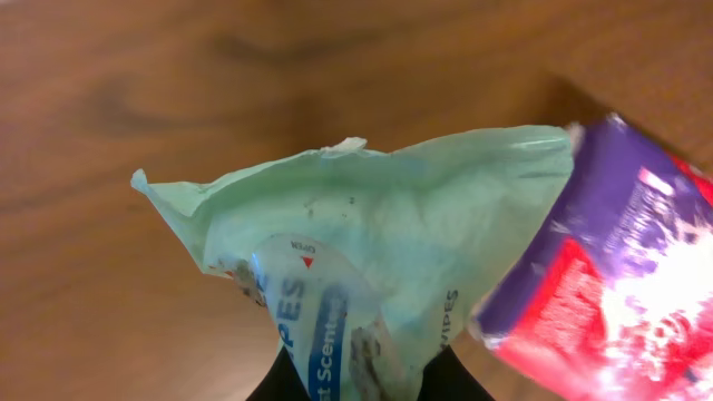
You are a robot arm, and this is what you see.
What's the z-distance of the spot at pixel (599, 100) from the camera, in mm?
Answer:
233
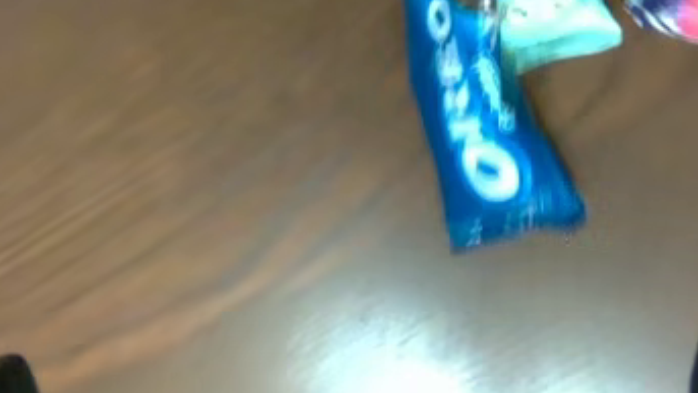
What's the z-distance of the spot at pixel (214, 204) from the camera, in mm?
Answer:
338
